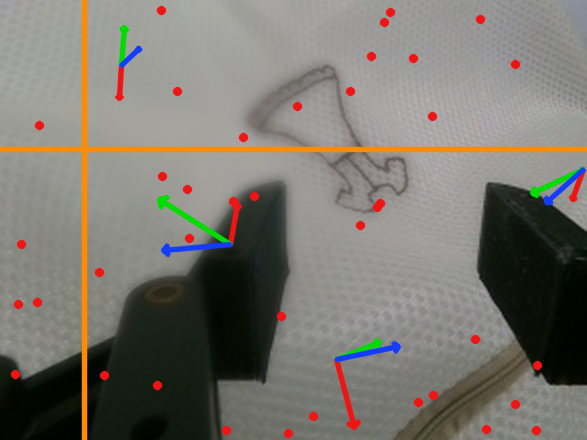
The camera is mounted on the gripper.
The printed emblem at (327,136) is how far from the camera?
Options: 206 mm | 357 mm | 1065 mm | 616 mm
206 mm
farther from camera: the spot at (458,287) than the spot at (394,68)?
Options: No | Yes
No
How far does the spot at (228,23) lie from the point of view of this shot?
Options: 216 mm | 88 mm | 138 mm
216 mm
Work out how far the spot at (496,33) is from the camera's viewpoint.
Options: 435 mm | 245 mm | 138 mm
245 mm
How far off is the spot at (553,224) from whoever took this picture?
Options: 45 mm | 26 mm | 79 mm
79 mm
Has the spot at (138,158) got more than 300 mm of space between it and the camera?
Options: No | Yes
No
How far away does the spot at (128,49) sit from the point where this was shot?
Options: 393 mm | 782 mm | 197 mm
197 mm
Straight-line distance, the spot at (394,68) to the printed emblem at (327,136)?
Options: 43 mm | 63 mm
63 mm
